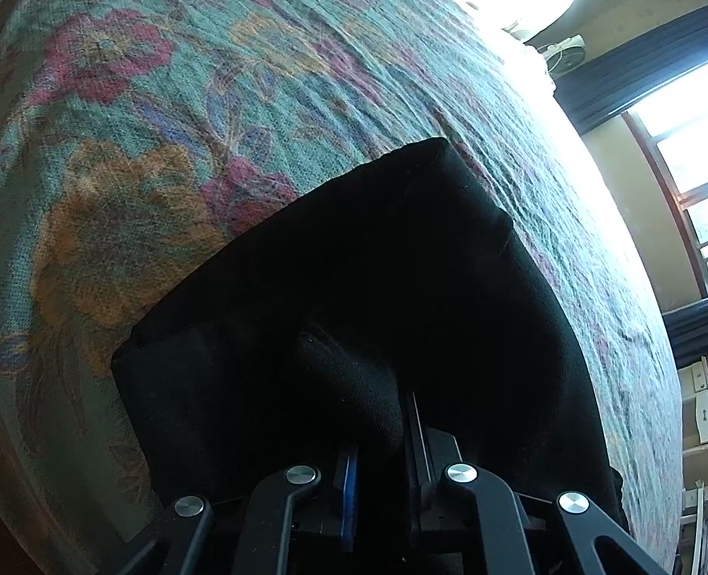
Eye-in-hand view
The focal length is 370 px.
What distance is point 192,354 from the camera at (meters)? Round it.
0.09
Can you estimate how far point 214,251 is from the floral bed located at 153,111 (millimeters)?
64
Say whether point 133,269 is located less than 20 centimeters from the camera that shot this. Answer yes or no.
Yes
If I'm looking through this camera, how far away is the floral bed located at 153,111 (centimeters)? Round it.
11
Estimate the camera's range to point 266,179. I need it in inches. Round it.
5
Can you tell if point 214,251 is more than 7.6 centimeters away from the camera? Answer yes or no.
Yes
